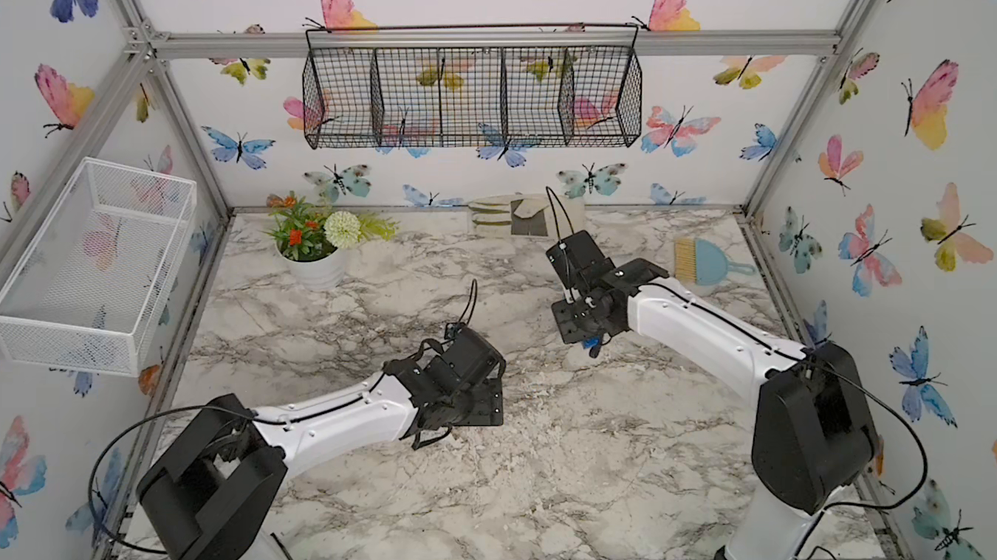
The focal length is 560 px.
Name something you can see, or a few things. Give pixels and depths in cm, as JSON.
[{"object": "blue dustpan brush", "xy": [697, 261], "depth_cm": 113.8}, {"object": "potted flower plant", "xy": [300, 231], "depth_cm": 97.7}]
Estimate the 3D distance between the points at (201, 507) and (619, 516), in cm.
61.6
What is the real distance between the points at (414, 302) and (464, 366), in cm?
42.4
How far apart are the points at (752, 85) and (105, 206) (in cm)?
111.8
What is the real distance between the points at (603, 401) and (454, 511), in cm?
31.1
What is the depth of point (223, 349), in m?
1.017
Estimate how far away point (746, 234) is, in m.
1.227
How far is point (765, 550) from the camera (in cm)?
59.9
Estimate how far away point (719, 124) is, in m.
1.108
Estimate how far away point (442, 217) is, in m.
1.233
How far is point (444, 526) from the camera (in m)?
0.826
